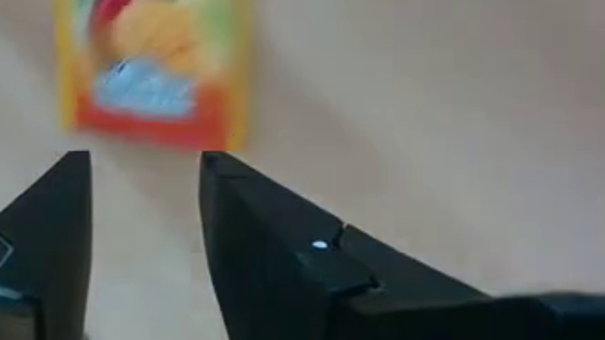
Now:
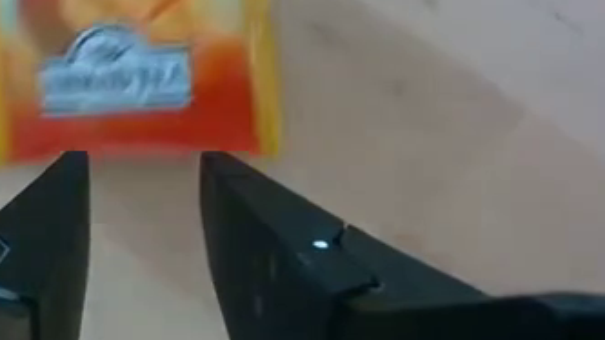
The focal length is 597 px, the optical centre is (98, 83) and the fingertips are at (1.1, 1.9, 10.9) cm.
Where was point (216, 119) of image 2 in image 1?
[205, 129]
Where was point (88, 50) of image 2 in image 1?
[129, 69]
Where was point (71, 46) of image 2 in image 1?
[119, 64]
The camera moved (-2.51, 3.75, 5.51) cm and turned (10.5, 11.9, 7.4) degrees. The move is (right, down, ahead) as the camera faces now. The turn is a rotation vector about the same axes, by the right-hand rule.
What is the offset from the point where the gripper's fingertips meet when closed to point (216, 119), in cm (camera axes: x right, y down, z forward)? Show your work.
Match in image 1: (205, 129)
Lens distortion: small
Without the rotation = (205, 129) rotated by (-10.5, -11.9, -7.4) degrees = (93, 234)
Shift in x = 93 - 216 = -123 px
Pixels from centre = 93 - 98 = -5 px
Depth = (focal length × move right - pixels from centre × move ahead) / shift = (597 × (-2.51) - (-5) × 5.51) / (-123) = (-1498.47 - (-27.55)) / (-123) = -1470.92 / (-123) = 12.0 cm
Right of the camera = (x - centre x) × depth / focal length = (216 - 98) × 12.0 / 597 = 2.4 cm
Down from the camera = (y - centre y) × depth / focal length = (119 - 83) × 12.0 / 597 = 0.7 cm
From the fingertips = (right, down, depth) - fingertips = (2.4, 0.7, 12.0) - (1.1, 1.9, 10.9) = (1.3, -1.2, 1.1) cm
Would the fingertips close on that exact spot? maybe
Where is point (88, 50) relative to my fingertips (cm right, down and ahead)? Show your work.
Match in image 1: (129, 69)
Lens distortion: small
Without the rotation = (129, 69) rotated by (-10.5, -11.9, -7.4) degrees = (9, 184)
Shift in y = 184 - 50 = 134 px
Pixels from centre = 184 - 83 = 101 px
Depth = (focal length × move down - pixels from centre × move ahead) / shift = (597 × 3.75 - 101 × 5.51) / 134 = (2238.75 - 556.51) / 134 = 1682.24 / 134 = 12.6 cm
Right of the camera = (x - centre x) × depth / focal length = (88 - 98) × 12.6 / 597 = -0.2 cm
Down from the camera = (y - centre y) × depth / focal length = (50 - 83) × 12.6 / 597 = -0.7 cm
From the fingertips = (right, down, depth) - fingertips = (-0.2, -0.7, 12.6) - (1.1, 1.9, 10.9) = (-1.3, -2.6, 1.7) cm
Would the fingertips close on that exact spot? no
